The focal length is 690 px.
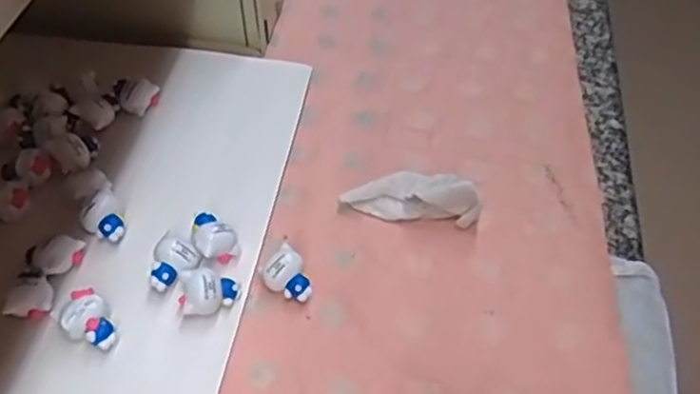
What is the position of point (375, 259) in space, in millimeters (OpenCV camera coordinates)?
(16, 39, 431)

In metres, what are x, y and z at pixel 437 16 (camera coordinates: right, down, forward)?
(0.077, -0.158, 0.604)

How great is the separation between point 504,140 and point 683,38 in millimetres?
524

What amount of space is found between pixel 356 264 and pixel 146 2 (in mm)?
275

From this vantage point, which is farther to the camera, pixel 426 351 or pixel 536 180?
pixel 536 180

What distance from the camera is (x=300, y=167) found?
1.600ft

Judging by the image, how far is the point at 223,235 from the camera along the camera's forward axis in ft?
1.343

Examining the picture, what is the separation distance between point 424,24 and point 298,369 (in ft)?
1.114

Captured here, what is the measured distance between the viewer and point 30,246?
0.414m

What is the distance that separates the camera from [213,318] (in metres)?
0.393

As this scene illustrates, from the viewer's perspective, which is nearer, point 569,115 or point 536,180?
point 536,180

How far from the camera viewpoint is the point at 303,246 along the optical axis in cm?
44.1

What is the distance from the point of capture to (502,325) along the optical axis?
1.309ft

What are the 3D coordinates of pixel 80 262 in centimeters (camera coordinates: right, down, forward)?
(-15.9, 3.8, 40.5)

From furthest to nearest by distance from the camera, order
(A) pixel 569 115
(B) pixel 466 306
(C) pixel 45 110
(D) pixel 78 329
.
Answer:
(A) pixel 569 115, (C) pixel 45 110, (B) pixel 466 306, (D) pixel 78 329

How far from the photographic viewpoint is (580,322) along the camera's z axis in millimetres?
403

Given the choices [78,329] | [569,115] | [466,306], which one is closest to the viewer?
[78,329]

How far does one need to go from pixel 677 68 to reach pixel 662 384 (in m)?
0.672

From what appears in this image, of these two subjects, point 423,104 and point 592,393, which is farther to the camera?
point 423,104

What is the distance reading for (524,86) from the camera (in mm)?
546

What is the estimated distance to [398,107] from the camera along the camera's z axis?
0.525 meters

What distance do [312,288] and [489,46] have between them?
288mm

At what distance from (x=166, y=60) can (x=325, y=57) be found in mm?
127
